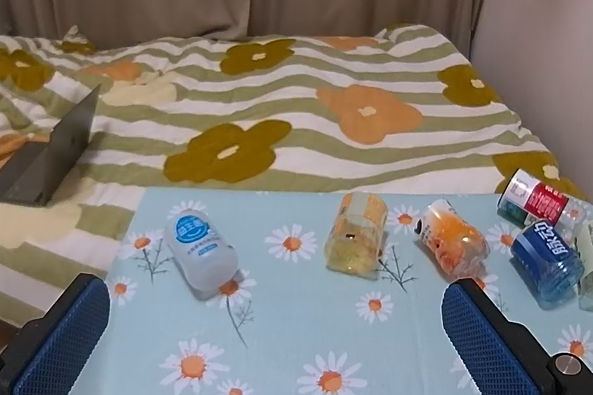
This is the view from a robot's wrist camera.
<question>To tow the laptop further from the centre of the photo, which side of it should the rope be tied to, right or left?</question>
<answer>Left</answer>
<question>If the arm is centered on the white bottle at [207, 260] and needs to be centered on the laptop, does it move right or left in the camera view?</question>
<answer>Left</answer>
<question>Moving the laptop and the white bottle at [207, 260] only sideways so that one eclipses the other as seen from the camera, which gets eclipsed, the white bottle at [207, 260] or the laptop?</question>
<answer>The laptop</answer>
<question>When rendering a z-buffer whose values increase with distance from the camera, which has the larger value, the white bottle at [207, 260] or the laptop?</question>
<answer>The laptop</answer>
